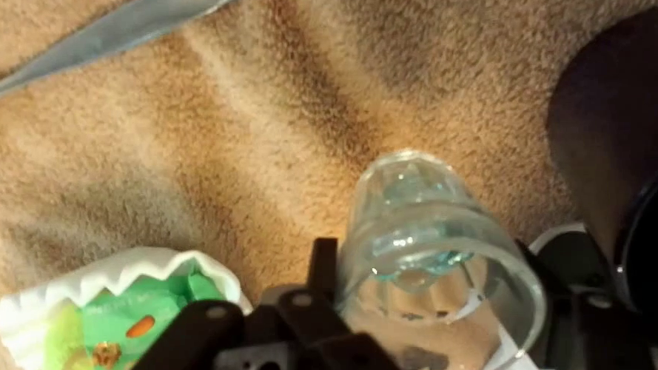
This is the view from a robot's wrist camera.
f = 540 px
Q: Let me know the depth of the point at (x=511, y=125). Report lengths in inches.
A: 8.9 in
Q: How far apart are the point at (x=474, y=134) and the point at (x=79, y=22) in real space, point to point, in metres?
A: 0.176 m
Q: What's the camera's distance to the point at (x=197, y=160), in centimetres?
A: 25.6 cm
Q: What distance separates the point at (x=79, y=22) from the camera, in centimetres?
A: 23.7 cm
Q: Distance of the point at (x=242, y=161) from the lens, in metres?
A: 0.256 m
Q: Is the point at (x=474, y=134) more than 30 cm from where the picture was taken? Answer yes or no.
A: No
